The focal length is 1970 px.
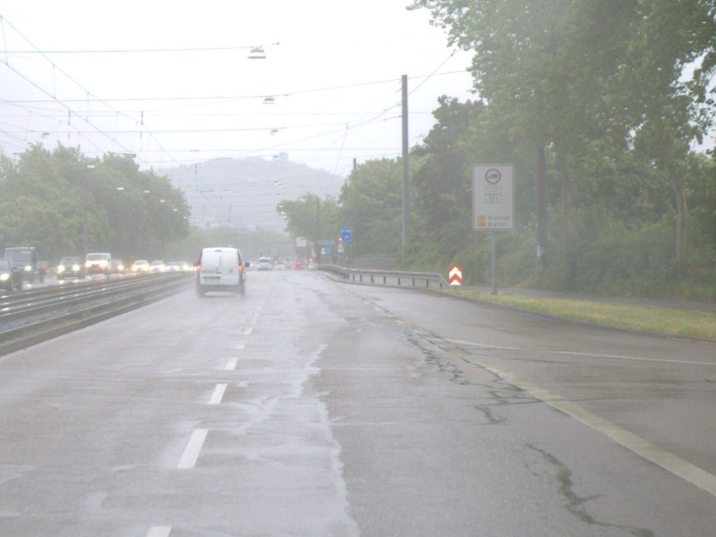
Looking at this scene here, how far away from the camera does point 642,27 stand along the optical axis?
177 feet

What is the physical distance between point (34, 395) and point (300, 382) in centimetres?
370

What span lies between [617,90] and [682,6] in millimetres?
4812

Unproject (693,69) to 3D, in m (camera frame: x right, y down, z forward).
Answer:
(8.96, -5.27, 52.49)

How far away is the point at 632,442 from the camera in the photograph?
621 inches

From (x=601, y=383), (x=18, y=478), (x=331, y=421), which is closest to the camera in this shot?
(x=18, y=478)

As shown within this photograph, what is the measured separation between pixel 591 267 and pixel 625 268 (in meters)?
4.33

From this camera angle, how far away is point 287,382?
2246 centimetres

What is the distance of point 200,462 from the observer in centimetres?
1405

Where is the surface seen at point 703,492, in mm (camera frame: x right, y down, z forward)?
(2183, 1406, 12411)

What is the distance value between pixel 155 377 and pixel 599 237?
55.0 meters

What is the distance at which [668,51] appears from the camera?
52618 mm

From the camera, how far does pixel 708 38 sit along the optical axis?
53170mm

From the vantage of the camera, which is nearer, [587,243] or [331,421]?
[331,421]

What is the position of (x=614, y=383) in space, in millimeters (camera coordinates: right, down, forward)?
(2970, 1319, 22736)

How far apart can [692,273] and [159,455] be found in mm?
53219

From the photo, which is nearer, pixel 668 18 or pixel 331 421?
pixel 331 421

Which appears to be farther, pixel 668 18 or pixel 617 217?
pixel 617 217

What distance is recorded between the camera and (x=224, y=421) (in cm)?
1740

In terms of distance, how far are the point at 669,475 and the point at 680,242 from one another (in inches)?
2176

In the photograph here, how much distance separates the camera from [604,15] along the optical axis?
5388 centimetres

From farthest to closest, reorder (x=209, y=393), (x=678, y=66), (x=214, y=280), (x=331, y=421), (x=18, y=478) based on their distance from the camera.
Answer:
(x=214, y=280)
(x=678, y=66)
(x=209, y=393)
(x=331, y=421)
(x=18, y=478)

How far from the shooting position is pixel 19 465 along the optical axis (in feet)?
45.4
